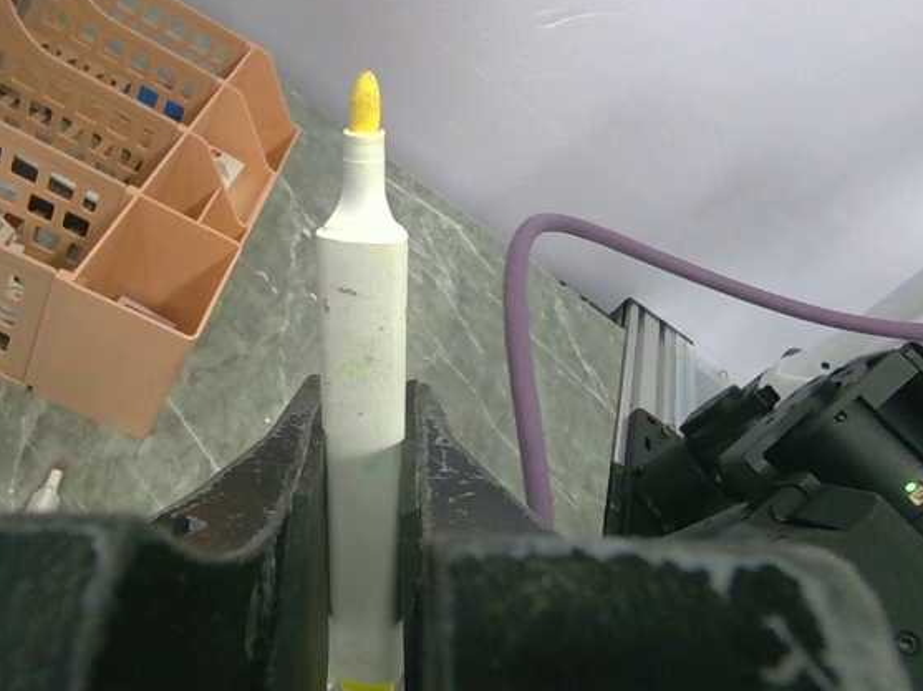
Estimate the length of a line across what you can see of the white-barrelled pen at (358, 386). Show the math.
Physical size ≈ 1.2 cm
Edge pixels: (322, 386), (405, 386)
Apparent size = 405 - 322 = 83 px
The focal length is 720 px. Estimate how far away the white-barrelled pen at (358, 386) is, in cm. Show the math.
Distance = focal length * physical size / apparent size = 720 * 1.2 / 83 = 10.4 cm
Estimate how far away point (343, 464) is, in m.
0.10
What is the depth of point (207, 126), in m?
0.52
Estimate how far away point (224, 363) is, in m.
0.46
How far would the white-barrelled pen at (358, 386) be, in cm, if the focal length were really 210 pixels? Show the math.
Distance = focal length * physical size / apparent size = 210 * 1.2 / 83 = 3.0 cm
